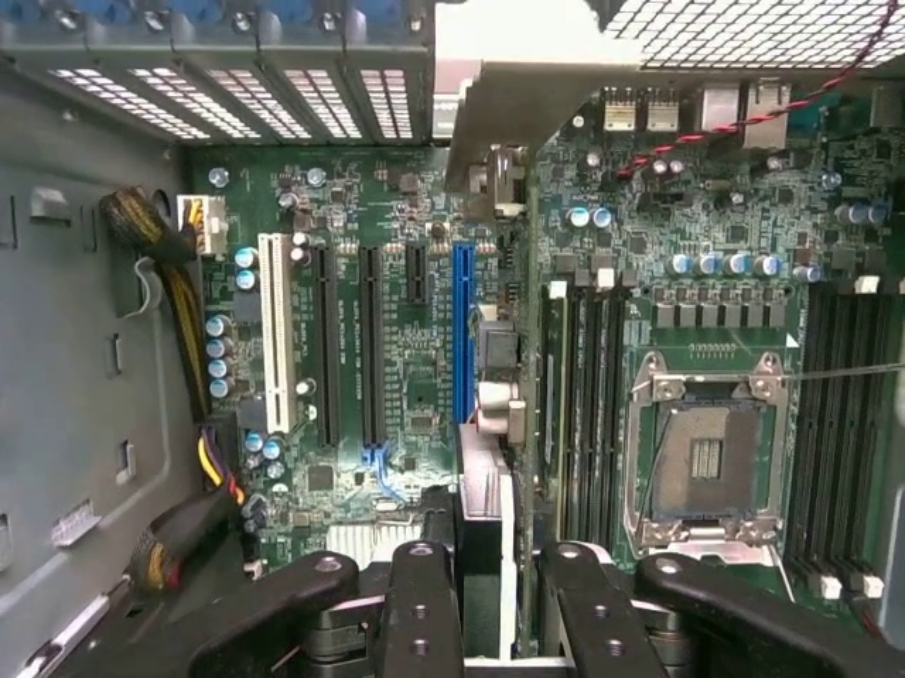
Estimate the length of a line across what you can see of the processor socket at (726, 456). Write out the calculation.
Physical size ≈ 7.7 cm
Edges: (626, 452), (782, 459)
Size in pixels = sqrt((782 - 626)^2 + (459 - 452)^2) = 156 px
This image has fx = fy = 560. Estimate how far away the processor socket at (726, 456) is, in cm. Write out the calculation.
Depth = focal length * physical size / size in pixels = 560 * 7.7 / 156 = 27.6 cm
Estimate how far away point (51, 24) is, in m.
0.128
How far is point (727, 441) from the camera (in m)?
0.261
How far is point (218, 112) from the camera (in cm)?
18.5
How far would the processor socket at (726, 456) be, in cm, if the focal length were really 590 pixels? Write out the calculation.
Depth = focal length * physical size / size in pixels = 590 * 7.7 / 156 = 29.1 cm
